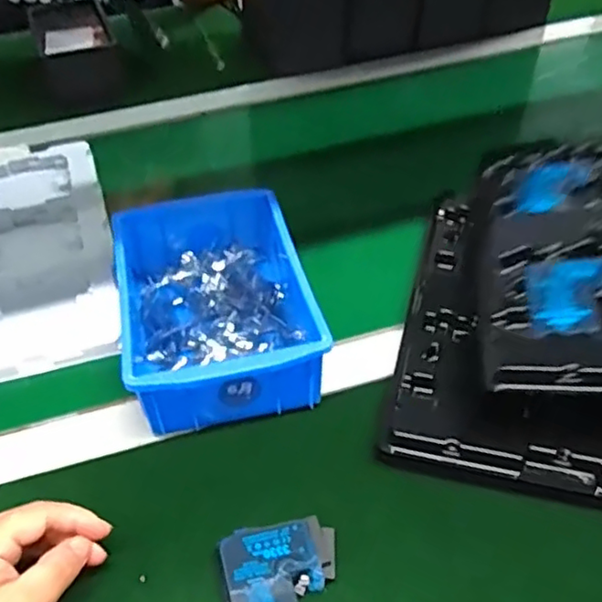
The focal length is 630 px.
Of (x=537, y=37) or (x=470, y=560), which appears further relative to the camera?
(x=537, y=37)

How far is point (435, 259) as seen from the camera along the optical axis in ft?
1.74

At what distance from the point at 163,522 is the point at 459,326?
0.26 meters

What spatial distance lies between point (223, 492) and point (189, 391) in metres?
0.07

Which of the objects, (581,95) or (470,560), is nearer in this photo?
(470,560)

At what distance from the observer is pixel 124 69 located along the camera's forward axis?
0.78 metres

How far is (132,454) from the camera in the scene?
414mm

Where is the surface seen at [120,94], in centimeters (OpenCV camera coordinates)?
(-22.0, -24.0, 79.8)

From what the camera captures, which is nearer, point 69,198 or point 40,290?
point 40,290

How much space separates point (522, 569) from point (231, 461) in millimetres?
189

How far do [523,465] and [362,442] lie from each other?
0.10 m

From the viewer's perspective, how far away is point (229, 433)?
0.42m

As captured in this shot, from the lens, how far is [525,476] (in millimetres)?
386

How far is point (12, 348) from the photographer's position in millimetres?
486

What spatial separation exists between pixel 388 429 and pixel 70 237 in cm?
36.6

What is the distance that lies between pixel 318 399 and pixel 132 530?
152mm

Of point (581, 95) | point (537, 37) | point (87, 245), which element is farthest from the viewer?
point (537, 37)

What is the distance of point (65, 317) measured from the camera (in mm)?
511

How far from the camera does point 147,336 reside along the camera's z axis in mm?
481

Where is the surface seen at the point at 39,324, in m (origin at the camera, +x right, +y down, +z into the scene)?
(-0.214, 0.022, 0.507)

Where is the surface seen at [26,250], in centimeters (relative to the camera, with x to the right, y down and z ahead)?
(-25.3, -4.3, 58.3)

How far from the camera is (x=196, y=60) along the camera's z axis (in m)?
0.87

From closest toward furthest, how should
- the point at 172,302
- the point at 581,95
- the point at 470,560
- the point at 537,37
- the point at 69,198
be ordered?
1. the point at 470,560
2. the point at 172,302
3. the point at 69,198
4. the point at 581,95
5. the point at 537,37
